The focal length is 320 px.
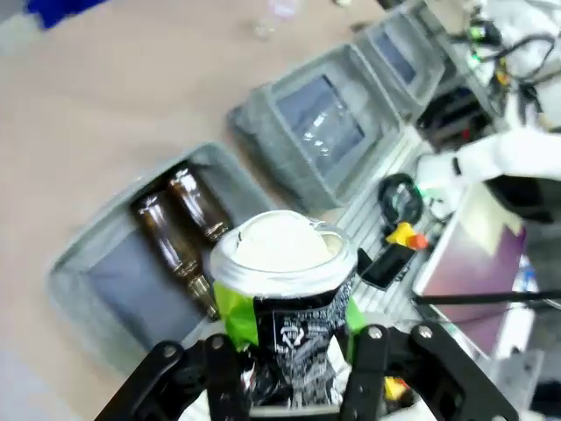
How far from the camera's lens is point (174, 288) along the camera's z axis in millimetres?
415

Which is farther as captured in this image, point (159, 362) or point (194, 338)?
point (194, 338)

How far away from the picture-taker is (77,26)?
1.286ft

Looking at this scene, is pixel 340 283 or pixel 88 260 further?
pixel 88 260

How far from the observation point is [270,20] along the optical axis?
59.0 centimetres

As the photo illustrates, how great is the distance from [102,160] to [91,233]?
117 mm

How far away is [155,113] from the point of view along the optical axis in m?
0.446

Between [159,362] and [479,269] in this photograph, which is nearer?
[159,362]

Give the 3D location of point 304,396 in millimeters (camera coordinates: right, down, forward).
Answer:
(9, 66, 103)

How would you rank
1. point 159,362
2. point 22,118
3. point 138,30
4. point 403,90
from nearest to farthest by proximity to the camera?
point 159,362
point 22,118
point 138,30
point 403,90

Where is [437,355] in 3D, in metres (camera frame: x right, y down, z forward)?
(0.052, 0.046, 0.089)

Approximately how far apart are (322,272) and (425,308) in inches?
33.13

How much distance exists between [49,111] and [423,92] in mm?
813

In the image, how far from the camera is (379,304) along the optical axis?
778 millimetres

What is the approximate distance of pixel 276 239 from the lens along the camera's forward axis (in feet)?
0.372

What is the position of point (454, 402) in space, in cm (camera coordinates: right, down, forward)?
(5.2, 5.6, 7.4)

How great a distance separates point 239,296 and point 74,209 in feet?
1.232

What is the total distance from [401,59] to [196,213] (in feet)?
2.440

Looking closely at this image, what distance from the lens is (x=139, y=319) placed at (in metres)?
0.384

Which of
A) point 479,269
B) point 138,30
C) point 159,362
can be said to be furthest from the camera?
point 479,269

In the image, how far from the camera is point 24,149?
13.30 inches

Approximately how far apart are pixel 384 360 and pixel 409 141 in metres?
0.994

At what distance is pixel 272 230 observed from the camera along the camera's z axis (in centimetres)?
11.7
